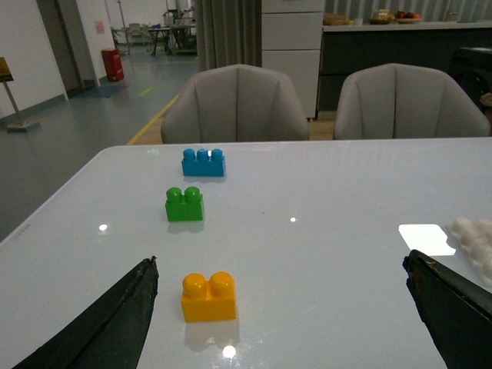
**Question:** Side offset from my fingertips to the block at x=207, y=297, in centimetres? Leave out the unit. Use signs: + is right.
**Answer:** -5.3

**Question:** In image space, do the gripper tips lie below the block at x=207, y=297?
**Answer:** no

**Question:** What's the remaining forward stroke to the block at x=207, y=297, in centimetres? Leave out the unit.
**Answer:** 16.8

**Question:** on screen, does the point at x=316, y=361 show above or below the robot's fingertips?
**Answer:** below

